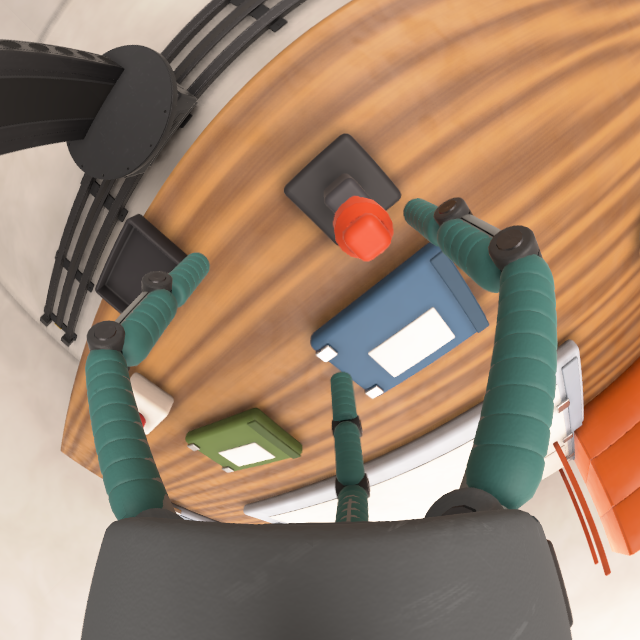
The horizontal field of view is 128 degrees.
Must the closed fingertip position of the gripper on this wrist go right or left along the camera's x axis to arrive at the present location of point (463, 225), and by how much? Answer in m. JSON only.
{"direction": "right", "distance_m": 0.051}

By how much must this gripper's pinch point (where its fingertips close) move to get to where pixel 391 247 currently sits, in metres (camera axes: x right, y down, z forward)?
(0.074, -0.058, 0.113)

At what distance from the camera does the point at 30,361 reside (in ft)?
3.577

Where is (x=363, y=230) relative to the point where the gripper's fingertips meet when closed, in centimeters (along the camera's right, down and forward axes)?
(1.9, -2.1, -5.4)

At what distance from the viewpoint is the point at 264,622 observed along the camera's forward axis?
0.014 m

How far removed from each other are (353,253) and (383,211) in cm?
2.4

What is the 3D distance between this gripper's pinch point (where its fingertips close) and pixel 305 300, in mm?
149

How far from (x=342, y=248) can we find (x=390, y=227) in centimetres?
2.4

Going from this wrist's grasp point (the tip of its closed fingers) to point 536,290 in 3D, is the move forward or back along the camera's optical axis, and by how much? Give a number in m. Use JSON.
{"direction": "back", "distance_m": 0.113}

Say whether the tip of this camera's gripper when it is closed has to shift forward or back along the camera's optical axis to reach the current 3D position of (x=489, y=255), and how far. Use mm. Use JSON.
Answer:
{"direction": "back", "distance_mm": 96}

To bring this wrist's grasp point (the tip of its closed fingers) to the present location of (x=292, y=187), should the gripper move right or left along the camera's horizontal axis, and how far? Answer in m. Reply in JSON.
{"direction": "left", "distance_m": 0.023}

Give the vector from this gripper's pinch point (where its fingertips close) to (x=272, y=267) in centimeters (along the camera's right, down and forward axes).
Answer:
(-4.8, -3.9, 12.6)

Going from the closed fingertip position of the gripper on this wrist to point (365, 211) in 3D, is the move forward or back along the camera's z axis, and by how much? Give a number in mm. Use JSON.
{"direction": "back", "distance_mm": 50}

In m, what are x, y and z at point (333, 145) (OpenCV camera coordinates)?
(0.011, -0.147, 0.211)

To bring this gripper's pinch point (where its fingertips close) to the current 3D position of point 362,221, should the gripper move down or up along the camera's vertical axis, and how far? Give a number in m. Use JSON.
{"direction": "up", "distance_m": 0.024}

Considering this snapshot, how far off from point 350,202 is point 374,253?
0.029 meters

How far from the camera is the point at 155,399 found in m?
0.377

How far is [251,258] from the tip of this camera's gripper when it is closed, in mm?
147

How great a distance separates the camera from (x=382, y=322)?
0.299 m

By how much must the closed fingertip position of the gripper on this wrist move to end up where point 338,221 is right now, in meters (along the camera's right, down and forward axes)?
(0.010, -0.028, -0.043)
